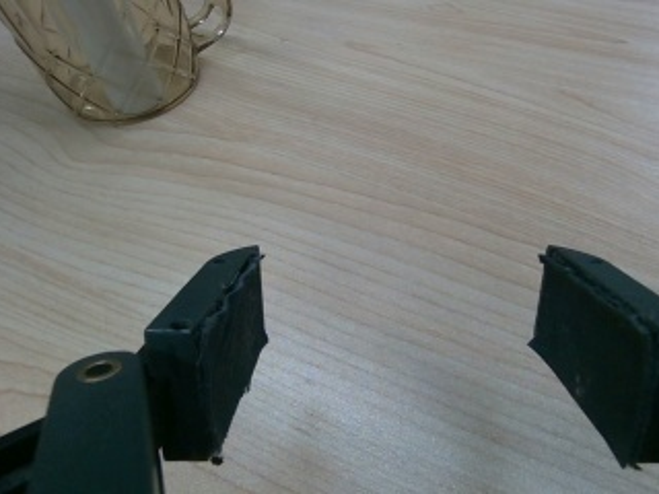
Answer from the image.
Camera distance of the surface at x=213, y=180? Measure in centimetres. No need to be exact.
That's 20 centimetres.
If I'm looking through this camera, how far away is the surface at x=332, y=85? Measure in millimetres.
Around 228 millimetres.
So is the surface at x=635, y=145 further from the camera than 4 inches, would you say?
Yes.
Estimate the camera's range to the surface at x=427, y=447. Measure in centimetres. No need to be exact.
Somewhere near 13 centimetres.
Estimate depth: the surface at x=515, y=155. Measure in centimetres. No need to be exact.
Somewhere near 19 centimetres.
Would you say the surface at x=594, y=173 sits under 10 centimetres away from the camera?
No.
